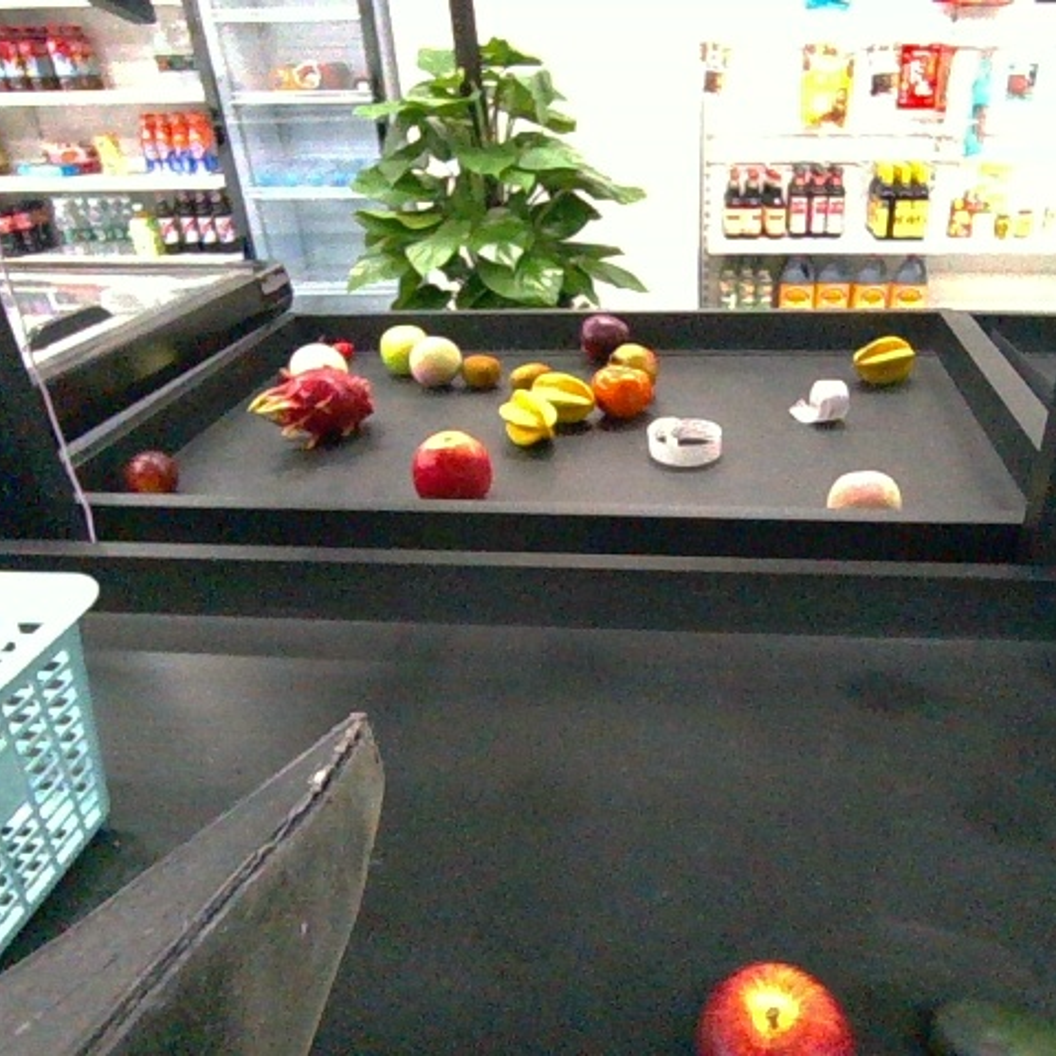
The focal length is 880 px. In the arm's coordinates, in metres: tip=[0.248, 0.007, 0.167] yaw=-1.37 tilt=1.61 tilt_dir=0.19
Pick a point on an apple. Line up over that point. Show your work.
Apple: pixel (773, 1015)
Going straight down, the gripper lands: below the picture
Gap right in the picture ≈ 0.046 m
Gap up in the picture ≈ 0.201 m
Picture right, in the arm's axes = (cos(yaw), sin(yaw)) = (cos(-1.37), sin(-1.37)) = (0.199, -0.980)
Picture up, in the arm's axes = (-sin(yaw), cos(yaw)) = (0.980, 0.199)
Move = gap right × picture right + gap up × picture up = 0.046 × (0.199, -0.980) + 0.201 × (0.980, 0.199) = (0.206, -0.005) m
Target = tip + move = (0.248, 0.007) + (0.206, -0.005) = (0.454, 0.002) m
Distance to move = √(0.206² + (-0.005)²) = 0.206 m
Already lined up (within 0.02 m)? 0.206 ≥ 0.02, so no
